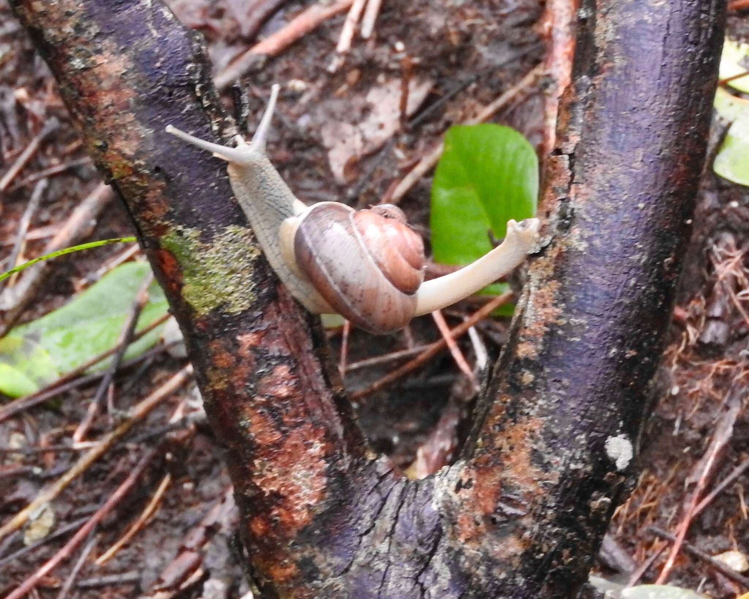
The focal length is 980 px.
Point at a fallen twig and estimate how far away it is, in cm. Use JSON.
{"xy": [702, 480], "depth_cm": 21.2}
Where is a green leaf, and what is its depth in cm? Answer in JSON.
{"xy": [480, 190], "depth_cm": 24.1}
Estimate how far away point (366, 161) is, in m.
0.281
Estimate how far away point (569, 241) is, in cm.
17.0
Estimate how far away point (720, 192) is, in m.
0.232
